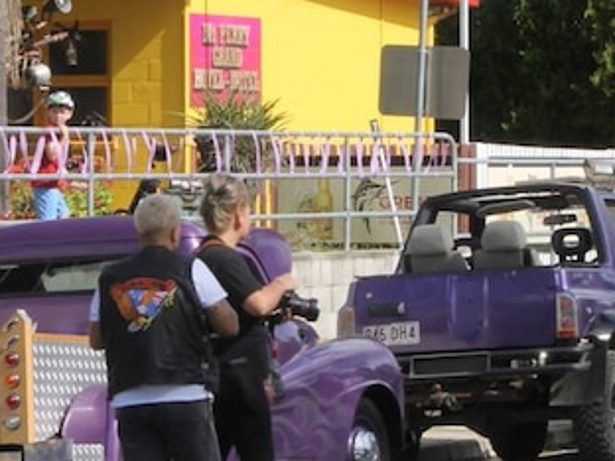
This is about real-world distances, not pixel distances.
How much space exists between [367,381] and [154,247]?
4.00 m

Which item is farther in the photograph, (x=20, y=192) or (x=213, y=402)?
(x=20, y=192)

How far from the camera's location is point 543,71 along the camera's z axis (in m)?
40.0

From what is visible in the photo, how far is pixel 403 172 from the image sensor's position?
919 inches

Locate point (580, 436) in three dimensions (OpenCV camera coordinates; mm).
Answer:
(1746, 1318, 16150)

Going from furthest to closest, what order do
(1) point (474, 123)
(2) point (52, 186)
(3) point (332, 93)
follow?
(1) point (474, 123)
(3) point (332, 93)
(2) point (52, 186)

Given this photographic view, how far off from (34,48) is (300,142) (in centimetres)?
498

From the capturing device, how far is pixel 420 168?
23.6m

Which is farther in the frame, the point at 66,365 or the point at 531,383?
the point at 531,383

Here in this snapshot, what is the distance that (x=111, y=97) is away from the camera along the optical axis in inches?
1236

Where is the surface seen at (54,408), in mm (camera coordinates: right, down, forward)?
(-1227, 865, 12106)

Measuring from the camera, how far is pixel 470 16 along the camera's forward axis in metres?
41.5

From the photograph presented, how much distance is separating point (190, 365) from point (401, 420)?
454 cm

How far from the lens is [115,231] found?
44.6 ft

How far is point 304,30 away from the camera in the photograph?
1335 inches

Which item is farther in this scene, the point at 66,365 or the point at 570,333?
the point at 570,333

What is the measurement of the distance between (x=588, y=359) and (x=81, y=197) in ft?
19.2

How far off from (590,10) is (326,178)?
17.5 m

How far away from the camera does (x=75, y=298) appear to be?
1354 centimetres

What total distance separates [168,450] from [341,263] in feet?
36.9

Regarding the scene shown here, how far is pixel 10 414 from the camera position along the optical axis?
39.2ft

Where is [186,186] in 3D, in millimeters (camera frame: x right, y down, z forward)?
(-983, -359, 20270)

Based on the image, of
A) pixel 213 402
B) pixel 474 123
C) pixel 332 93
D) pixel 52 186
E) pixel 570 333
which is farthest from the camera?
pixel 474 123
